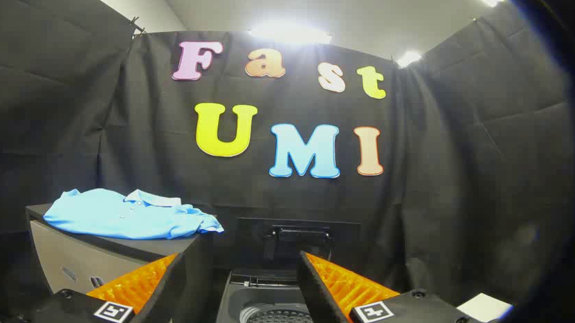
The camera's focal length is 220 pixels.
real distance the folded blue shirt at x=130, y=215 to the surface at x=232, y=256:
74 cm.
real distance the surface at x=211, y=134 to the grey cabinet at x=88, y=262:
91 cm.
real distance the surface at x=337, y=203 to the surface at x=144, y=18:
219 cm.
